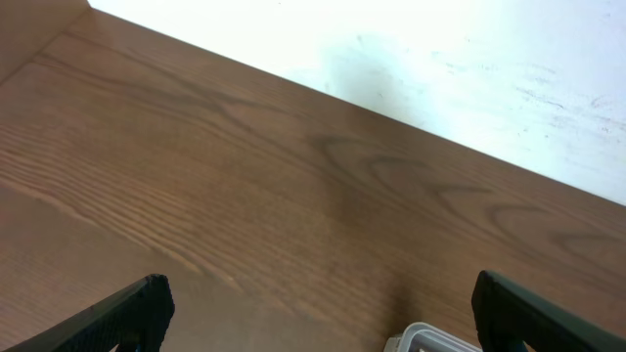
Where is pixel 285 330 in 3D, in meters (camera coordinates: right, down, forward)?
(-0.038, 0.193, 0.398)

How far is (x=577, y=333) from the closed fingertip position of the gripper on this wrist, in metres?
0.06

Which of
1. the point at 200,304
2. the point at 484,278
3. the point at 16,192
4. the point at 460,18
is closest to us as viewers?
the point at 484,278

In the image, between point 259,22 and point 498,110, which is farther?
point 259,22

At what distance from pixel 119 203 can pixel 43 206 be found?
102 mm

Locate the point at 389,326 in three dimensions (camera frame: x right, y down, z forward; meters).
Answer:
(0.096, 0.194, 0.409)

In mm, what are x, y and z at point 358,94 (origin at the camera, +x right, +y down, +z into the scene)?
(73, -139, 537)

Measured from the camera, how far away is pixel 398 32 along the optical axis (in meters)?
0.41

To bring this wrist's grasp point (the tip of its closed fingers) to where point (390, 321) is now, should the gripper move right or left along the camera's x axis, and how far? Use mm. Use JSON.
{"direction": "right", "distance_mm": 99}

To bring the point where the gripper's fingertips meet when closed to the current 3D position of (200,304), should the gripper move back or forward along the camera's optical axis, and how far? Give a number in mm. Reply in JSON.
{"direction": "forward", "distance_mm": 307}

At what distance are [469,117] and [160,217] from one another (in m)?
0.48

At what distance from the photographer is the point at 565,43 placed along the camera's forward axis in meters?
0.35

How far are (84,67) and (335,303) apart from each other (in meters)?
0.58

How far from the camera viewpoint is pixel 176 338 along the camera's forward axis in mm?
383

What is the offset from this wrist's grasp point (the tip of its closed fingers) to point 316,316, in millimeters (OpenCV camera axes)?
(3, 146, 312)

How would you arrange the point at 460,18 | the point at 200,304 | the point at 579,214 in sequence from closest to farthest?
the point at 460,18 → the point at 200,304 → the point at 579,214

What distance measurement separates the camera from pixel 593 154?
1.493 ft

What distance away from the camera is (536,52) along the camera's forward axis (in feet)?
1.20

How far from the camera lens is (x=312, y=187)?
486 mm

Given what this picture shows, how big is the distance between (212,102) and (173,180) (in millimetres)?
153

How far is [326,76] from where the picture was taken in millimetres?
533

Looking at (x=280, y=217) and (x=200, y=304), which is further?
(x=280, y=217)

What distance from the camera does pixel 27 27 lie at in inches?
21.13

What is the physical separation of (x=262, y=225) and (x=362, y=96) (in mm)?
271

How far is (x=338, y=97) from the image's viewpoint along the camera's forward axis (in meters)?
0.56

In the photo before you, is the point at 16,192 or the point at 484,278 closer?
the point at 484,278

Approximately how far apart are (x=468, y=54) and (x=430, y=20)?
0.07 meters
